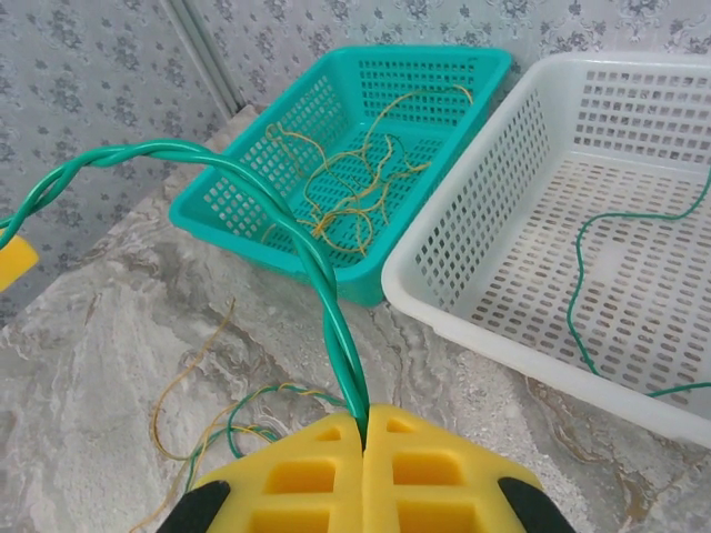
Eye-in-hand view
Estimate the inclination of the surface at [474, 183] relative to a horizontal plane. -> 77°
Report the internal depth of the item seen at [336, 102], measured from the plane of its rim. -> 10.0 centimetres
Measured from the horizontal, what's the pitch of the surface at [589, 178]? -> 1°
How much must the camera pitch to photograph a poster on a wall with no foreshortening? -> 48°
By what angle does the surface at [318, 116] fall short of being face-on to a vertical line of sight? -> 80°
